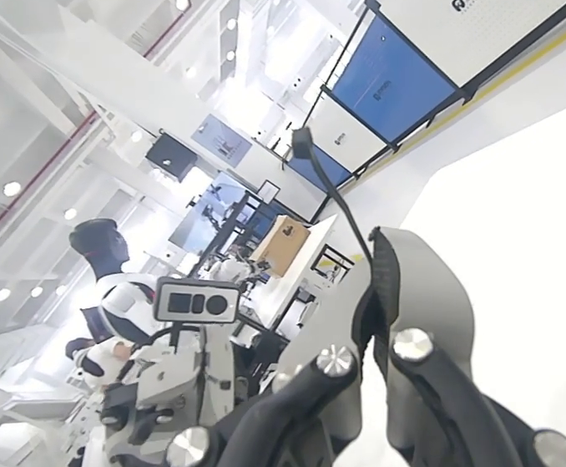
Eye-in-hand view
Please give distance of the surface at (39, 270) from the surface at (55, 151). Roughly 1.71 meters
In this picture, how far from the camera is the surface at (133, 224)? Roughly 6.15 meters
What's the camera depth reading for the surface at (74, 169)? Roughly 5.78 meters
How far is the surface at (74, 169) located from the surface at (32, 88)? Roughly 1.02 meters
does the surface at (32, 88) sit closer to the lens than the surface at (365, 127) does No
